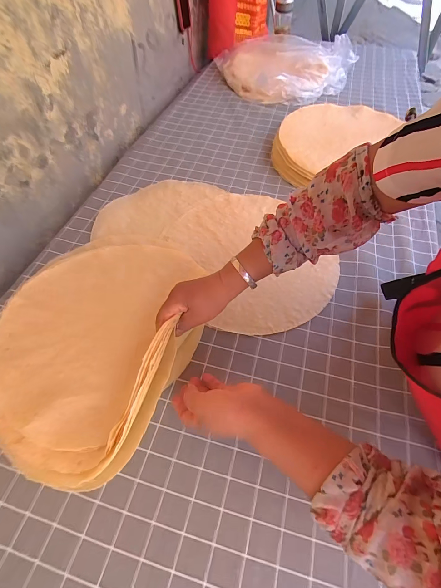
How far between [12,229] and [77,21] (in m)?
0.517

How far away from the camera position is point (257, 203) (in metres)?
0.666

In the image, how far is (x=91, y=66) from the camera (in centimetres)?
72.9

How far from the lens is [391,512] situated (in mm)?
242

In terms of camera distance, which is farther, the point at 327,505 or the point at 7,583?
the point at 7,583

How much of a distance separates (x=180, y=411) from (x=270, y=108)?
0.931 m

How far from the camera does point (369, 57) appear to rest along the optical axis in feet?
3.520

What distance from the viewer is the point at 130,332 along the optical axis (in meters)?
0.508

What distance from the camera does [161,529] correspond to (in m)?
0.380

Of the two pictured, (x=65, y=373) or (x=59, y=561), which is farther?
(x=65, y=373)

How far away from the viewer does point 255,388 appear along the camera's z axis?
0.357 meters

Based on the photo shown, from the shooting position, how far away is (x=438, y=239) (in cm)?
58.5

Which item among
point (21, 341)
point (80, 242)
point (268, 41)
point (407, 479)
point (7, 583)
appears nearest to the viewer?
point (407, 479)

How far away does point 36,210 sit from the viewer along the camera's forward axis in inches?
28.28

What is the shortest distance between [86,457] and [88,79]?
2.834ft

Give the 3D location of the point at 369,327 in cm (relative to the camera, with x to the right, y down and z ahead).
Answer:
(26.7, 5.7, 49.7)

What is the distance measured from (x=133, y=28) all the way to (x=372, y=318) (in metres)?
1.037

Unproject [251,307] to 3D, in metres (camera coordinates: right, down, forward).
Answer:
(0.060, 0.022, 0.528)

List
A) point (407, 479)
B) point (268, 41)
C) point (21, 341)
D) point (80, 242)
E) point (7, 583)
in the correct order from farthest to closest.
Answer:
1. point (268, 41)
2. point (80, 242)
3. point (21, 341)
4. point (7, 583)
5. point (407, 479)

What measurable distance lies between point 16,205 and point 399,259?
0.856m

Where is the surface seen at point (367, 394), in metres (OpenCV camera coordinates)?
(0.232, 0.157, 0.444)

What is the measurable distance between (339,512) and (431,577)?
6.9 centimetres

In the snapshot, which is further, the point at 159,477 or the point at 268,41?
the point at 268,41
